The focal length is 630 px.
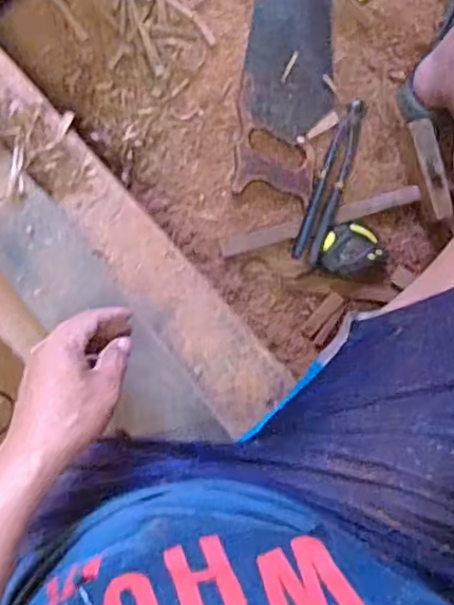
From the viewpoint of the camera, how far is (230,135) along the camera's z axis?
31.97 inches

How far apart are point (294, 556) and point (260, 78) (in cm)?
61.1

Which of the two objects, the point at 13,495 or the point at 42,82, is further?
the point at 42,82

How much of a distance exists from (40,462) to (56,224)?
0.281 m

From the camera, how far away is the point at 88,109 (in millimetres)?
786

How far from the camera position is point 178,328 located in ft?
2.221

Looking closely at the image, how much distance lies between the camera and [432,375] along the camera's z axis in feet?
1.592

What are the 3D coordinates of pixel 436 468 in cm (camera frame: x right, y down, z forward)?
(15.7, 12.4, 46.6)

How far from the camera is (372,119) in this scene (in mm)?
844

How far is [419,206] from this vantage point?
0.860m

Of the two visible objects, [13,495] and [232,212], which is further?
[232,212]

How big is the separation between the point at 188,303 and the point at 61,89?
1.056 feet

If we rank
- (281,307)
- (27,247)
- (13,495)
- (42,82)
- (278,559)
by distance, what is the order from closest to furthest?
(278,559) < (13,495) < (27,247) < (42,82) < (281,307)

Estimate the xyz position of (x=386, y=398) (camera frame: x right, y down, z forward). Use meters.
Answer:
(0.129, 0.078, 0.505)

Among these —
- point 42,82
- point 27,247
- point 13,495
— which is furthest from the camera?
point 42,82

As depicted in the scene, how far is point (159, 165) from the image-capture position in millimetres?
812

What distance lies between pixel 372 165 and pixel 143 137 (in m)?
0.306

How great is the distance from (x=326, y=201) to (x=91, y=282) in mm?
336

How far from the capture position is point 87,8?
2.553 ft

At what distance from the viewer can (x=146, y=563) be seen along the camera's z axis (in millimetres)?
413

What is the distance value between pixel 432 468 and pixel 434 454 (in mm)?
10

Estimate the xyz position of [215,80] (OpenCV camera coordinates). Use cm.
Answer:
(-1.4, -28.1, 80.8)

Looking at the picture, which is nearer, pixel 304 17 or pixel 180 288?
pixel 180 288
